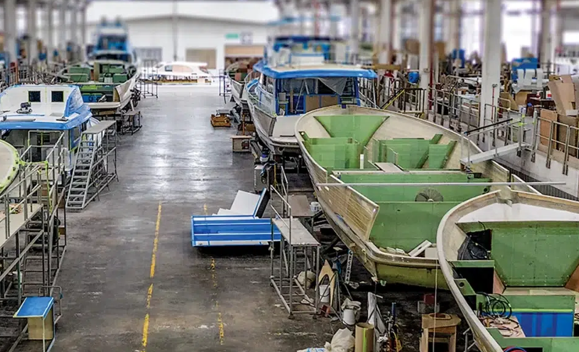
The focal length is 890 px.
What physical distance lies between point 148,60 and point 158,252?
38.8 m

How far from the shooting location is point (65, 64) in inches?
1823

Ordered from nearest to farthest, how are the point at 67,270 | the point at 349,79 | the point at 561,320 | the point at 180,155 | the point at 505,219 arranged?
the point at 561,320 → the point at 505,219 → the point at 67,270 → the point at 349,79 → the point at 180,155

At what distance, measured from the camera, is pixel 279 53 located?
40626 millimetres

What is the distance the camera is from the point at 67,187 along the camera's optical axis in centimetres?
2178

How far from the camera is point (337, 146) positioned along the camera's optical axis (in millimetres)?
18417

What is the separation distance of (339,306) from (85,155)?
1132cm

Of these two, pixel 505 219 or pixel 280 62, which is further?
pixel 280 62

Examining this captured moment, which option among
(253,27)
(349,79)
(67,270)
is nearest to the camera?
(67,270)

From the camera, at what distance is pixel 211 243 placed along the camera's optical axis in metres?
17.1

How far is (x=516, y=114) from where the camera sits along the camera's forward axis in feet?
72.8

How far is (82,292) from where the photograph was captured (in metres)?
14.9

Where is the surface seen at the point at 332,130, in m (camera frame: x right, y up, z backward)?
(1.01, 1.06, -20.83)

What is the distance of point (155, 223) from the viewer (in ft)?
64.7

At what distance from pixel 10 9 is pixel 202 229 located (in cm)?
3148

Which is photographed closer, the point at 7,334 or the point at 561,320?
the point at 561,320

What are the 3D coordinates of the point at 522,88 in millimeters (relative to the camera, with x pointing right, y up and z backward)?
(6987, 2626, -26597)

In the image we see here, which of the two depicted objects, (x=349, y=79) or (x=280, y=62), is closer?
(x=349, y=79)

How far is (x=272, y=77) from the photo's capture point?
23.4 m

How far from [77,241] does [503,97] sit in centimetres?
1240

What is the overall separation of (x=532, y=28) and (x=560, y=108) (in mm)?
34452

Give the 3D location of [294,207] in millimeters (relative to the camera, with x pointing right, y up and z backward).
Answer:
(77, -523, -14873)

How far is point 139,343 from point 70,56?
48968 millimetres
